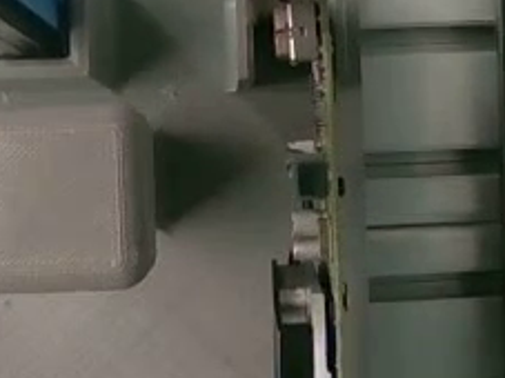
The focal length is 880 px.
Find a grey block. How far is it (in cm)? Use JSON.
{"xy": [56, 176], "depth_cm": 13.4}
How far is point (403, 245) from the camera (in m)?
0.283
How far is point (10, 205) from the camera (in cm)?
13.4
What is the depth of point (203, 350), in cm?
27.8
